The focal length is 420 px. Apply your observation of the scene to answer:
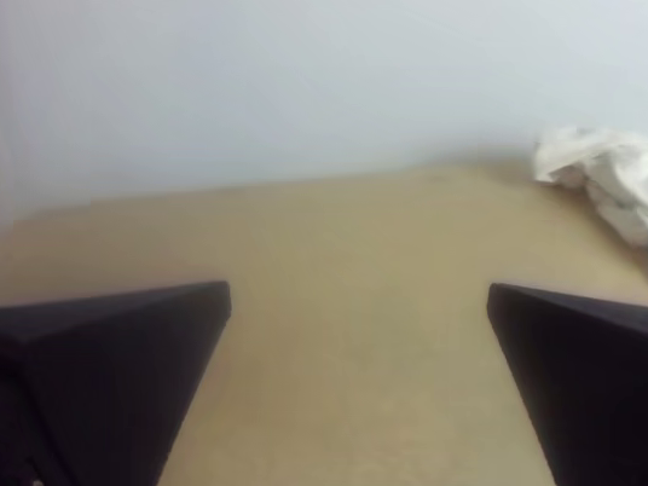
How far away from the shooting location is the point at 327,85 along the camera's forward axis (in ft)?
2.115

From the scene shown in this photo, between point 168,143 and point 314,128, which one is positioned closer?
point 314,128

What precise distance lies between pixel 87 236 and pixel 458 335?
59.3 cm

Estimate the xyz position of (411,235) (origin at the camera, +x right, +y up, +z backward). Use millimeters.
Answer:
(86, 7, -403)

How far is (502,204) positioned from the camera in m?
0.411

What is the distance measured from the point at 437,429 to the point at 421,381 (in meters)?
0.039

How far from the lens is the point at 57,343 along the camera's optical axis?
5.0cm

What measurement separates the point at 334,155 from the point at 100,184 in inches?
23.70

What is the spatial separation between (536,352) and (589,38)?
629mm

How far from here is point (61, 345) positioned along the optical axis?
5.1 centimetres

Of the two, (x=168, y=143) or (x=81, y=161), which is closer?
(x=168, y=143)

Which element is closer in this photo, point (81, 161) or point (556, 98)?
point (556, 98)

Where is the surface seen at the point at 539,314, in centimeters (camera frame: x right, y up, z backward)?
(4.6, -1.7, -8.0)

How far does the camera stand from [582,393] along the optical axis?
0.063 meters

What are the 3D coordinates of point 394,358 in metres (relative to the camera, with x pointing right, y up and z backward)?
(0.045, -0.077, -0.266)

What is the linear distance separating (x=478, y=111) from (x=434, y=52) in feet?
0.385

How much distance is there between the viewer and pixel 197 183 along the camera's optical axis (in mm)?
818

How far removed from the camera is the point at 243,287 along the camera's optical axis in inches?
15.21

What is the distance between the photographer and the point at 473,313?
28.2cm

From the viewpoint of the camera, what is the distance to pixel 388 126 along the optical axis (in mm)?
653

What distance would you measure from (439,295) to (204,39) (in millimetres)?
608

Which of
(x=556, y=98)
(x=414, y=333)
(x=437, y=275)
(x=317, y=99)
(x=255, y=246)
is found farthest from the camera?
(x=317, y=99)

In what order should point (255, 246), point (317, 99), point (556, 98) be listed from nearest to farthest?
point (255, 246), point (556, 98), point (317, 99)
